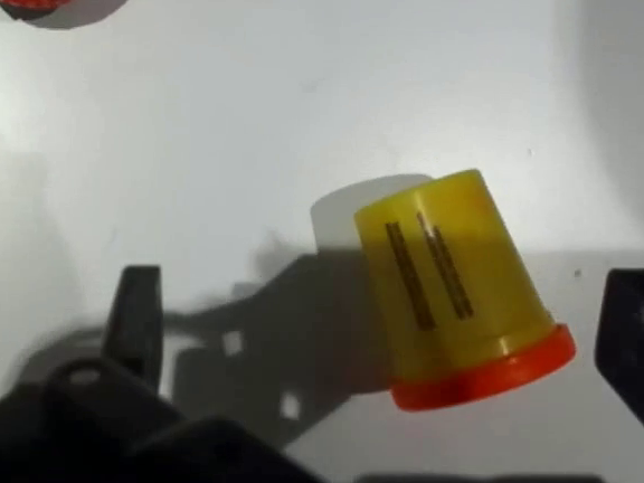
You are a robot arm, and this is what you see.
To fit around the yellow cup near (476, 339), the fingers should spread 4.0 cm.
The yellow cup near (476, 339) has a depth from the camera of 20.9 cm.
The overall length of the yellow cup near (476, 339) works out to 5.6 cm.
